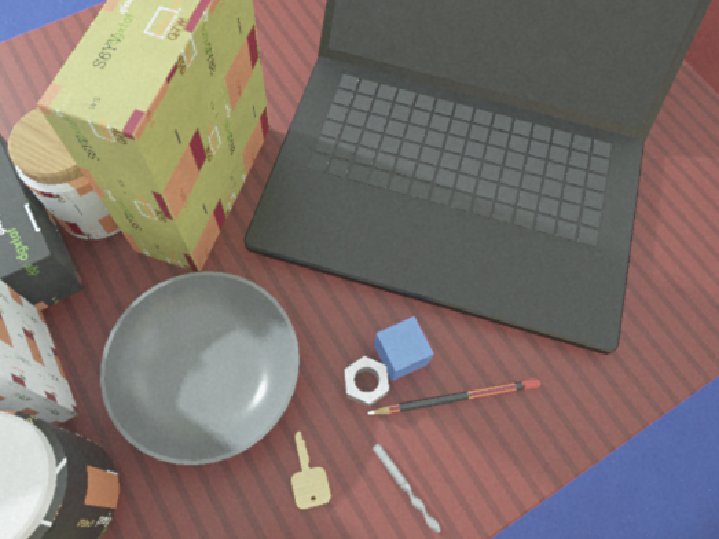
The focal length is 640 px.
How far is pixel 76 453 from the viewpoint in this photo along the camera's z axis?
40.6 cm

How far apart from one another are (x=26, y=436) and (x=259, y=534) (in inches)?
7.27

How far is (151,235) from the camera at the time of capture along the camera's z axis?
1.643 feet

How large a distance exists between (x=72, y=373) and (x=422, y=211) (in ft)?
1.048

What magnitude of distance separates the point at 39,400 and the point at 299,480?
0.192m

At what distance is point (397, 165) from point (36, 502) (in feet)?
1.256

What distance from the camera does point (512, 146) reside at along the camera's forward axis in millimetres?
596

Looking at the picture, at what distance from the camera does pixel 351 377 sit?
0.502 m

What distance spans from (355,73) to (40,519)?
0.456m

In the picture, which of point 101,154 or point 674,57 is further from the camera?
point 674,57

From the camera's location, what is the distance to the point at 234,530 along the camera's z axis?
0.473m

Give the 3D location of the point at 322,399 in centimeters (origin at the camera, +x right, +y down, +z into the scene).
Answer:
(-2.9, 10.3, 51.2)

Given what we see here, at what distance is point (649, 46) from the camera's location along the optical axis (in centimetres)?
56.2

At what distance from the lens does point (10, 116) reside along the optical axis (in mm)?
599

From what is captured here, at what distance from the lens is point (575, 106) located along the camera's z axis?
1.976 feet

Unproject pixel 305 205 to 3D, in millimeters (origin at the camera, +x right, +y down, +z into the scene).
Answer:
(-47, -56, 564)

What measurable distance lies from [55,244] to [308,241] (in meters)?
0.203

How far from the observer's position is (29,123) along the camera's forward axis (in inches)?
18.59

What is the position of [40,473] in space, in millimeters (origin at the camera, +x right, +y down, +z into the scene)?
(-178, 114, 361)
